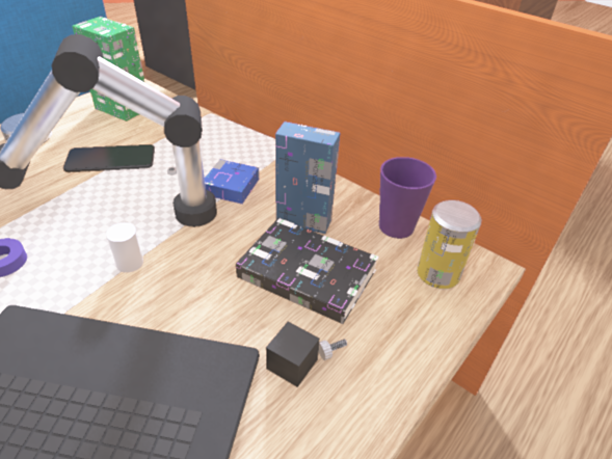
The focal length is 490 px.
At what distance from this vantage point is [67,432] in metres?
0.524

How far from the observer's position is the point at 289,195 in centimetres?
77.3

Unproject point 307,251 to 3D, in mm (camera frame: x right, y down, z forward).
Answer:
(2, 34, 728)

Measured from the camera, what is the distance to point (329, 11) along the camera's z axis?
0.978 metres

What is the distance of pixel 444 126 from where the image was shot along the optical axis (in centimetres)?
93.6

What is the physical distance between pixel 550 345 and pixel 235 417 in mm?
1167

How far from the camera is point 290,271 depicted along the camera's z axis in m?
0.696

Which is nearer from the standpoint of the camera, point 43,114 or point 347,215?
point 43,114

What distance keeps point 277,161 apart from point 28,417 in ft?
1.489

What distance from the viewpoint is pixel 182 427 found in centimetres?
53.3

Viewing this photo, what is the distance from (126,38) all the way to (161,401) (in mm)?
732

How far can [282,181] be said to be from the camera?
0.759 metres

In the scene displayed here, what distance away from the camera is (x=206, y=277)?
719 mm

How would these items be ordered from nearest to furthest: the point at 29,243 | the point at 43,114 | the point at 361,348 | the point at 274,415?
the point at 274,415 → the point at 361,348 → the point at 43,114 → the point at 29,243

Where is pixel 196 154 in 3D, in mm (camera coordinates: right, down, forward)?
(-163, -113, 732)

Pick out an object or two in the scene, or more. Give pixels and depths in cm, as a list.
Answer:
- phone [109, 158]: 92.7 cm
- bolt [329, 348]: 60.8 cm
- laptop [106, 402]: 55.2 cm
- box [306, 176]: 73.8 cm

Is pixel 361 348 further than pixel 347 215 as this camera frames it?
No

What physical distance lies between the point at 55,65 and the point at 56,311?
1.044ft
